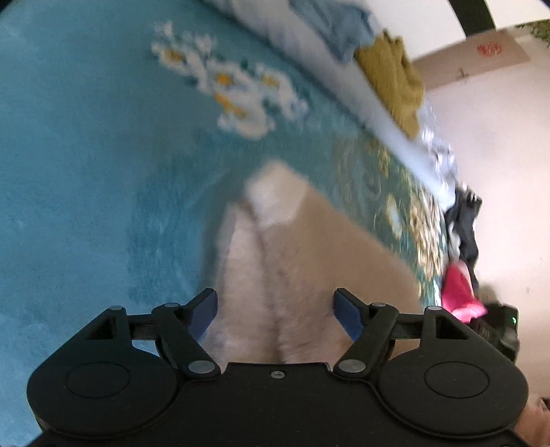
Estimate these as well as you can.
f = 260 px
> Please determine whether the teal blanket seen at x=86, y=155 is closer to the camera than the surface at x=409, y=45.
yep
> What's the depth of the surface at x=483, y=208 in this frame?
It's 175.8 cm away.
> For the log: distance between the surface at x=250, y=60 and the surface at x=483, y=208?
About 237.3 cm.
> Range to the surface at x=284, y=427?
I'd say 4.0 cm.
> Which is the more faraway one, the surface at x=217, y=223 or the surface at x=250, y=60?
The surface at x=250, y=60 is more distant.
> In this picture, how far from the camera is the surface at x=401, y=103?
47.6 cm or so.
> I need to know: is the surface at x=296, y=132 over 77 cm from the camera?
nope
